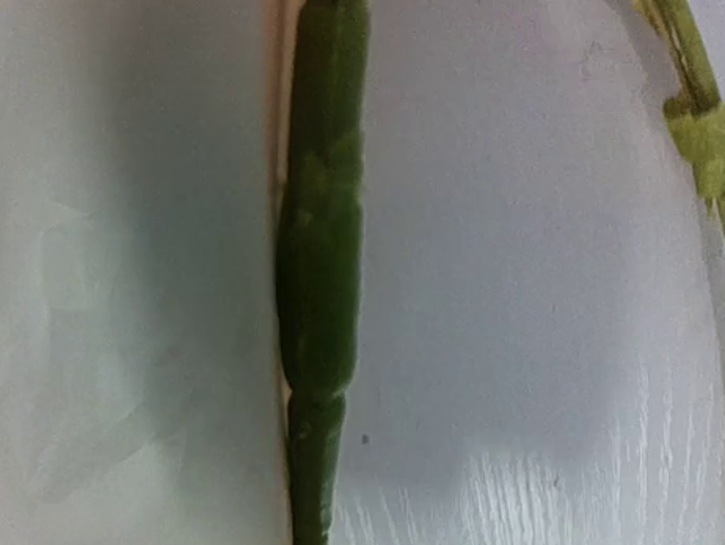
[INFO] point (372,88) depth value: 10 cm
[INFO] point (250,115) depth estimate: 10 cm
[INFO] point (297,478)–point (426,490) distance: 3 cm
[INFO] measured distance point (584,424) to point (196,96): 10 cm
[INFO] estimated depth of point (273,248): 11 cm
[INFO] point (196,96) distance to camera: 10 cm
